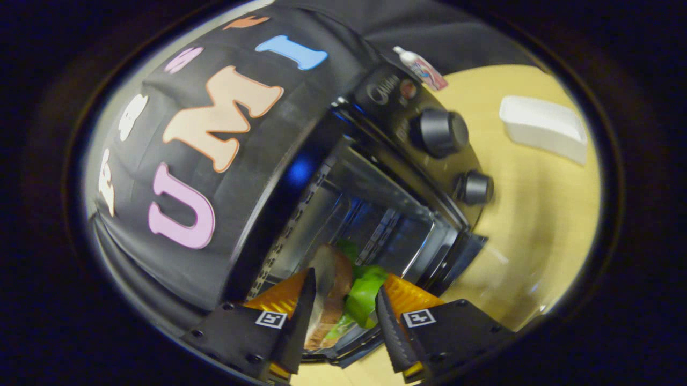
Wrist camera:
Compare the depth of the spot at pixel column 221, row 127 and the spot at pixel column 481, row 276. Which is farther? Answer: the spot at pixel column 221, row 127
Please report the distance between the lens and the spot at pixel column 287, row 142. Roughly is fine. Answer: 48 centimetres
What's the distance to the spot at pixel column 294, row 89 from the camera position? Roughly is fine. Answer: 44 centimetres
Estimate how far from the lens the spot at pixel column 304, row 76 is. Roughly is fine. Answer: 43 centimetres
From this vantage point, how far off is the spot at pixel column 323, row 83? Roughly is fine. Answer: 46 centimetres
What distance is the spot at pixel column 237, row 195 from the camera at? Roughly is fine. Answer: 45 centimetres
